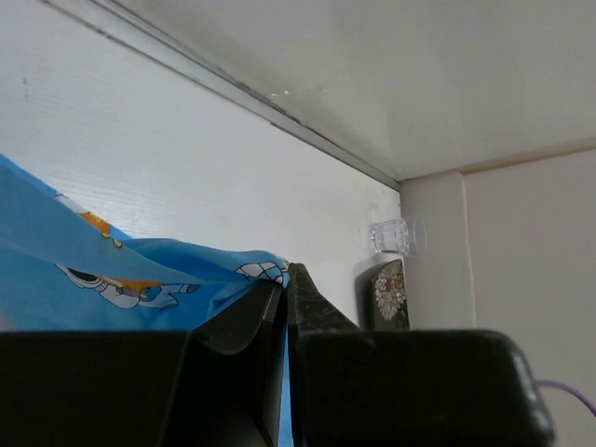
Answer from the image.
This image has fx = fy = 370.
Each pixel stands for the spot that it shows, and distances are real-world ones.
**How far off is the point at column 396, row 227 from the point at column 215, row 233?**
54.4 cm

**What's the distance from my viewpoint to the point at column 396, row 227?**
82.6 cm

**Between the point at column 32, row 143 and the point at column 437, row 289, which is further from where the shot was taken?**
the point at column 437, row 289

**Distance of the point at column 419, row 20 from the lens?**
35.2 cm

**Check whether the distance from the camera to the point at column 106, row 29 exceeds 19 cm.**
yep

